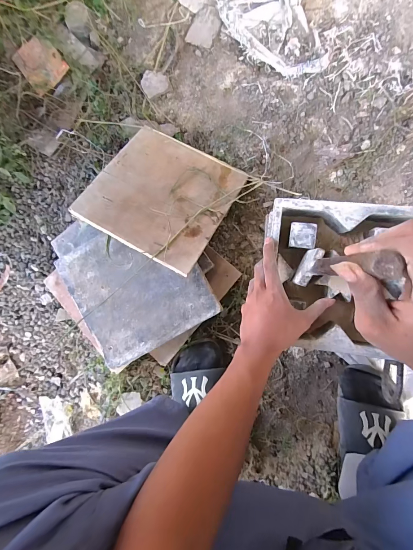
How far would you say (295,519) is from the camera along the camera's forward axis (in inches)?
14.12

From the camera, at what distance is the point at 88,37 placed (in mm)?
613

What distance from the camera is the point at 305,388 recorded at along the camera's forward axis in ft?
1.898

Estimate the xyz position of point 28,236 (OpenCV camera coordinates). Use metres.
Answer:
(-0.399, -0.086, 0.644)

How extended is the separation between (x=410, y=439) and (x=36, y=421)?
0.757 metres

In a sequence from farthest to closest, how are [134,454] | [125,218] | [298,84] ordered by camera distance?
[298,84] > [125,218] > [134,454]

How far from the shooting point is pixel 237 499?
372 millimetres

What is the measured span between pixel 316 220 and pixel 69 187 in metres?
0.527

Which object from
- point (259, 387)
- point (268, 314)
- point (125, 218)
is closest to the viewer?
point (259, 387)

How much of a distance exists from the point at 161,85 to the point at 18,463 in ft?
2.151

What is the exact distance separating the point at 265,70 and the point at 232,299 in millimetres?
467

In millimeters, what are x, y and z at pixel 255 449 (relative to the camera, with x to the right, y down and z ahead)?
(99, 351, 576)

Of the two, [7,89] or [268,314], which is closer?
[268,314]

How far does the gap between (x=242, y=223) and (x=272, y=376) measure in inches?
12.66

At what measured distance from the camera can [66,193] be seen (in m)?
0.644

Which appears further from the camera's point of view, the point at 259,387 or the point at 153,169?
the point at 153,169

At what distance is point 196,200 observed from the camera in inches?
21.23

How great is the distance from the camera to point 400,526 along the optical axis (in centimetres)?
33.4

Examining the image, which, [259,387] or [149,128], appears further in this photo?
[149,128]

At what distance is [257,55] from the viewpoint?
1.870ft

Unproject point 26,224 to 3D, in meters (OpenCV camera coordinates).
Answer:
(-0.406, -0.115, 0.646)

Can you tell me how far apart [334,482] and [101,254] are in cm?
62.2

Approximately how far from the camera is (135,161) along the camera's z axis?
1.819ft
